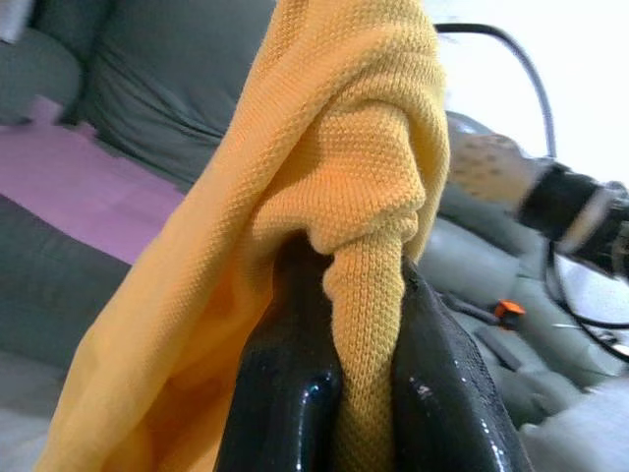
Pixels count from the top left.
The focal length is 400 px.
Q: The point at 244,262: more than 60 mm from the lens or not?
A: Yes
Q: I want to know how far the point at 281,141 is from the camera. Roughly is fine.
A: The z-distance from the camera to the point at 281,141 is 72 mm.
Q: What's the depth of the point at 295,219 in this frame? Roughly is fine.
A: Relative to the camera, the point at 295,219 sits at a depth of 71 mm.
